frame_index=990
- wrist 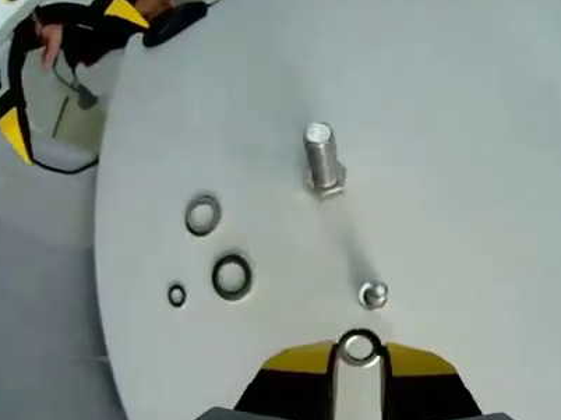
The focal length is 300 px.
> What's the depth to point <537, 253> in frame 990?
Approx. 18 centimetres
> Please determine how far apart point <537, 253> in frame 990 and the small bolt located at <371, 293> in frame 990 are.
Approx. 15 centimetres
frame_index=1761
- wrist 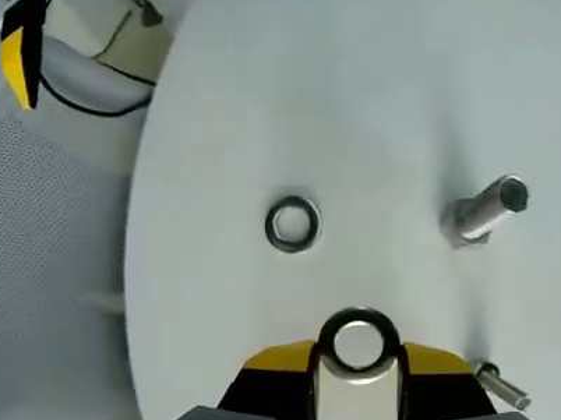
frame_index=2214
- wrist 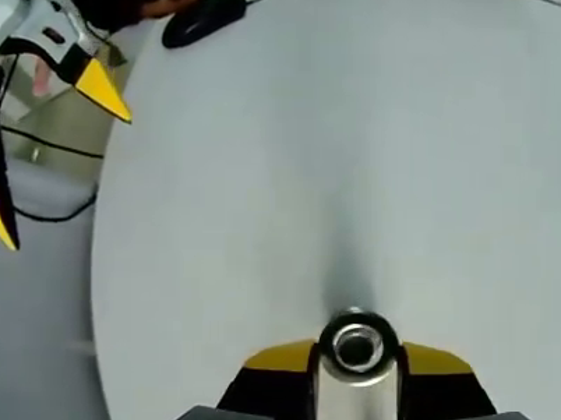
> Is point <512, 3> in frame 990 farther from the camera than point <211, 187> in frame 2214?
Yes
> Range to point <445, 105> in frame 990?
Approx. 24 centimetres
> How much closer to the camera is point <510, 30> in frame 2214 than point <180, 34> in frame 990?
15 centimetres
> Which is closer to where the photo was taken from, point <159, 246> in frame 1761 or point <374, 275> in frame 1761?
Point <374, 275> in frame 1761
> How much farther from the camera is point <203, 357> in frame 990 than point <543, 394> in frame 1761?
10 centimetres
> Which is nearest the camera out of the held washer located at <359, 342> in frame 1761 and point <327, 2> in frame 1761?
The held washer located at <359, 342> in frame 1761
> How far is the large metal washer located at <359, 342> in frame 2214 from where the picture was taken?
Approx. 12 centimetres
